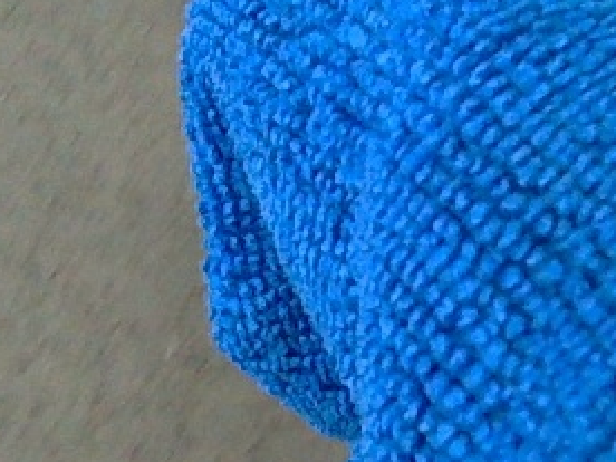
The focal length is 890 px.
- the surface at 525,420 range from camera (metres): 0.061
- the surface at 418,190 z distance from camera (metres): 0.071
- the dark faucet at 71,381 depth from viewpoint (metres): Not in frame
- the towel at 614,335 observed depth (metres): 0.059
